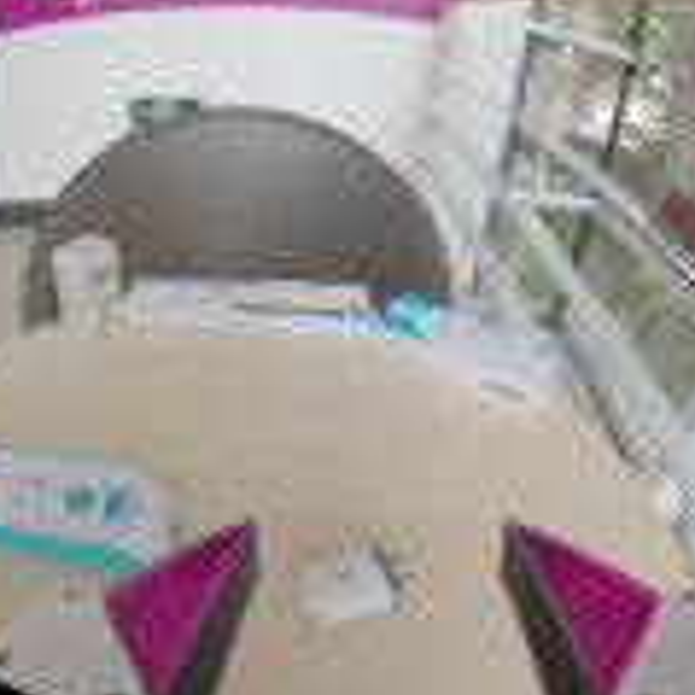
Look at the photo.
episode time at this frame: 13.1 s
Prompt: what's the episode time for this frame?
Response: 13.1 s

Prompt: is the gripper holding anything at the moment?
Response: No, there's nothing in its grip.

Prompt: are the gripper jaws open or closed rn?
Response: open

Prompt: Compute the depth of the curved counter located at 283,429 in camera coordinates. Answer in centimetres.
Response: From where the picture was taken, the curved counter located at 283,429 is about 35.2 cm away.

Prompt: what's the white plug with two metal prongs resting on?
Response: It's lying on the light-coloured table.

